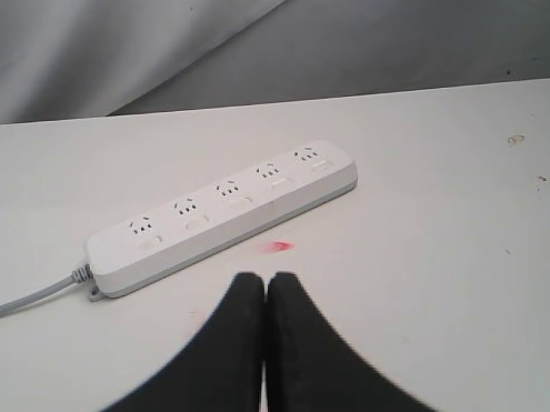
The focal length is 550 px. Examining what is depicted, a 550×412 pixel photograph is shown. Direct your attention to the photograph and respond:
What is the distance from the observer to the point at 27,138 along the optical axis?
0.80 meters

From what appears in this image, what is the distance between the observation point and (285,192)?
18.85 inches

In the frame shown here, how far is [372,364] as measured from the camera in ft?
1.15

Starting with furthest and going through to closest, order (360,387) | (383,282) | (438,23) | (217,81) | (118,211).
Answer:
(217,81)
(438,23)
(118,211)
(383,282)
(360,387)

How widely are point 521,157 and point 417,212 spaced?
0.389 feet

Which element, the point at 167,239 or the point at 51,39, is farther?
the point at 51,39

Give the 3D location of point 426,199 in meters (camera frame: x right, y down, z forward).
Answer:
(0.130, -0.006, 0.478)

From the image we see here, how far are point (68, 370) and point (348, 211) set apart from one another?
25.8 cm

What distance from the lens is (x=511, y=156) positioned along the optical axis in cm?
50.6

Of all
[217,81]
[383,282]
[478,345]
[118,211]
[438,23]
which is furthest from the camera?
[217,81]

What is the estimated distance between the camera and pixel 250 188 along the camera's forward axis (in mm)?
492

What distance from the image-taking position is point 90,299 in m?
0.46

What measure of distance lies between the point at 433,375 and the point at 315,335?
273 millimetres

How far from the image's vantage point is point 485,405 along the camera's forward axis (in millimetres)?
313

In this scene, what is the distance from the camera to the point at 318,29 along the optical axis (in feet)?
3.00

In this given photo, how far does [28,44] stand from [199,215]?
2.450 ft

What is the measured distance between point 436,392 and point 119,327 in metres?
0.23

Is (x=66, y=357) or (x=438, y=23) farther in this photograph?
(x=438, y=23)

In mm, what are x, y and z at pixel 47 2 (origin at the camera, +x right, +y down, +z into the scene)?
(-406, -363, 961)

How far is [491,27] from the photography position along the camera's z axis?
0.86 meters

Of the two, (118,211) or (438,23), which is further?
(438,23)

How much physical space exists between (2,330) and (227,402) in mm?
445

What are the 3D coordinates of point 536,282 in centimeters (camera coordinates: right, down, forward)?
(17.5, 5.1, 37.9)
